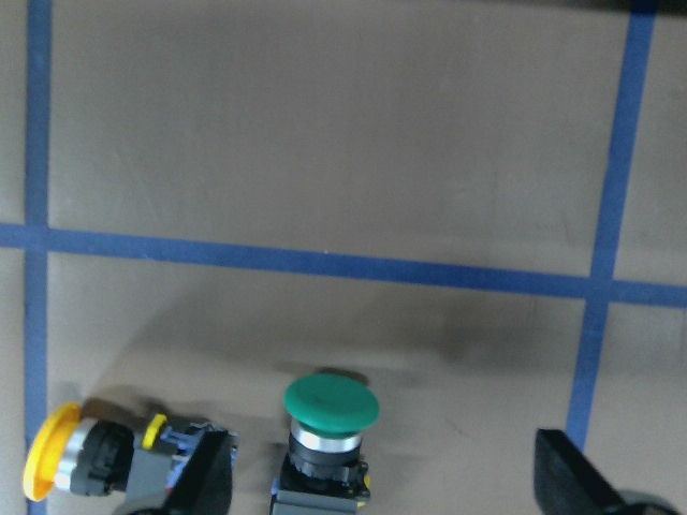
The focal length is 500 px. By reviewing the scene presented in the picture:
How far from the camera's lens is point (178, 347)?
8.52 inches

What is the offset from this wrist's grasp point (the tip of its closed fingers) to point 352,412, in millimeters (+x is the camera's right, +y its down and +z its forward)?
(-10, 2, 32)

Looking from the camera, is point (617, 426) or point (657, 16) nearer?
point (657, 16)

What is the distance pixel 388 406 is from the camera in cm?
22.0

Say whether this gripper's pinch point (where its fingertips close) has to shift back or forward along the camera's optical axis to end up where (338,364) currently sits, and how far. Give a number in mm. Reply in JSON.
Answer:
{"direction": "forward", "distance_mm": 57}

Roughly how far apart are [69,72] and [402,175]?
141 mm

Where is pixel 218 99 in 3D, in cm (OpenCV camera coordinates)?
(-5.3, -6.4, 20.1)

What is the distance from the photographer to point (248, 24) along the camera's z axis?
0.197 m

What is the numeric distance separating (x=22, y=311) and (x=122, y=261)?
5.0 cm

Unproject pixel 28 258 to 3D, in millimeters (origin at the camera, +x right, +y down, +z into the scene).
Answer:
(-136, 0, 210)

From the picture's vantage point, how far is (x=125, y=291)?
0.212 m

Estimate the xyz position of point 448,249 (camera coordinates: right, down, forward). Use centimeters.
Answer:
(4.2, -0.3, 20.9)

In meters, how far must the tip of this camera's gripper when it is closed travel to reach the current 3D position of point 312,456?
0.046

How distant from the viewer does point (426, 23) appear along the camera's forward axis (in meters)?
0.196

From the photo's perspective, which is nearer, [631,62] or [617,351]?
[631,62]

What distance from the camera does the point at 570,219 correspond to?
0.207 m

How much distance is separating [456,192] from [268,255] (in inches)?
3.26

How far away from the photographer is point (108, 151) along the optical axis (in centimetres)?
20.4

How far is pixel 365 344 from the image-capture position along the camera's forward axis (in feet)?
0.708

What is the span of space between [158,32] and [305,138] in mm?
72

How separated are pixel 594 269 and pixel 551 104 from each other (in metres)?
0.071

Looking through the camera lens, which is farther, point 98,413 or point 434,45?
point 98,413

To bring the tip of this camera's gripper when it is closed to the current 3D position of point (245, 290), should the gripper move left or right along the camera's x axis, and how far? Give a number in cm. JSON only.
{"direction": "left", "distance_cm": 5.6}

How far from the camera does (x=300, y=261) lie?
21.0 centimetres

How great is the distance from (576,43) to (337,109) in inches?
3.81
